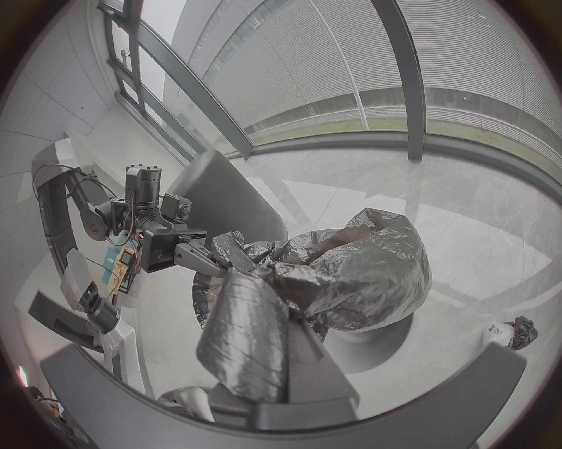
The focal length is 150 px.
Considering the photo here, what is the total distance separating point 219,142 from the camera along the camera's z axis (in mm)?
1877

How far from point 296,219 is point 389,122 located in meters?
0.677

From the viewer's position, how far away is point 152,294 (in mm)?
1140

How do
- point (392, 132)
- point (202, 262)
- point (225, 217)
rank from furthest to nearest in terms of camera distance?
point (392, 132) → point (225, 217) → point (202, 262)

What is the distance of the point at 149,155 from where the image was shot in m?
2.663

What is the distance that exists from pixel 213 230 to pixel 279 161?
88.4 centimetres

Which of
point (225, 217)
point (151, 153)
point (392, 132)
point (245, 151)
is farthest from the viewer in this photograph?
point (151, 153)

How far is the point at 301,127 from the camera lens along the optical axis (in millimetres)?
933

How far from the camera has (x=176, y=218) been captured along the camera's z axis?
18.3 cm

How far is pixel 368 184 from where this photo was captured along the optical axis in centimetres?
56.8

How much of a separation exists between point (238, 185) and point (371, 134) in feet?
2.433

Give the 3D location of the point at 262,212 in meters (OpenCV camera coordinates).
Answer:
(-0.061, -0.043, 0.507)

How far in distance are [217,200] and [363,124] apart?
2.697 ft

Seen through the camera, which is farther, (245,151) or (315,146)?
(245,151)

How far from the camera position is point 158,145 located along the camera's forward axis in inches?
111.47

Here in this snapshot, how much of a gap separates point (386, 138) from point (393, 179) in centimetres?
25.6

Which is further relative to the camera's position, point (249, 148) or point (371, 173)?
point (249, 148)

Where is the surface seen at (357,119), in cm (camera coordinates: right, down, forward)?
(41.0, -56.7, 65.1)

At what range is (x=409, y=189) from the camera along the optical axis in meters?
0.449

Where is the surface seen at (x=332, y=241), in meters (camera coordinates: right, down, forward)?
(0.052, 0.016, 0.147)

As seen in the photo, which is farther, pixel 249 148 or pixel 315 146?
pixel 249 148

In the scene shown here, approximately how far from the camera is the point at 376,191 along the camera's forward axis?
534 millimetres

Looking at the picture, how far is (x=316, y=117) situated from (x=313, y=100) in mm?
109
